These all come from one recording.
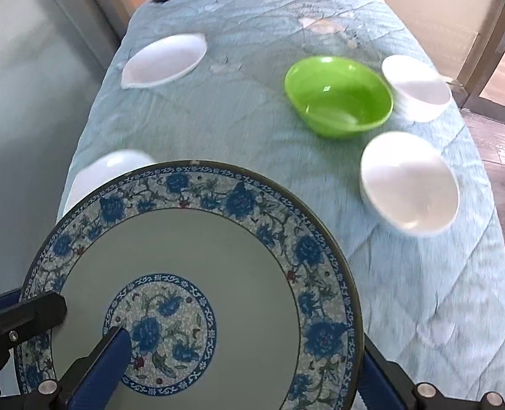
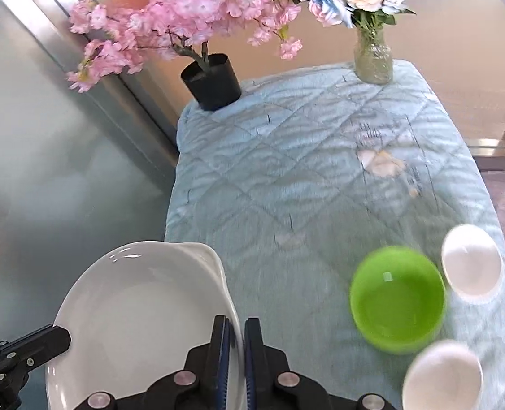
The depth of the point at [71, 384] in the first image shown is 6 centimeters.
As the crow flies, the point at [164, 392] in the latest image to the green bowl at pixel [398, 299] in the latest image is 33 centimeters.
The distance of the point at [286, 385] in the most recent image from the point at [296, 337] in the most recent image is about 30 centimeters.
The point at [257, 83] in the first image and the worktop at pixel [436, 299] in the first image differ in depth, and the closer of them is the worktop at pixel [436, 299] in the first image.
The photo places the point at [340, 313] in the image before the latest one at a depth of 10 centimeters.
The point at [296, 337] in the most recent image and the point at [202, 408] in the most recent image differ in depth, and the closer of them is the point at [202, 408] in the most recent image.
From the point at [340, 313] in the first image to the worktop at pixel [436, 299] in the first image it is 20 centimeters.
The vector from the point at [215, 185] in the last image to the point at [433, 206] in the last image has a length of 39 centimeters.
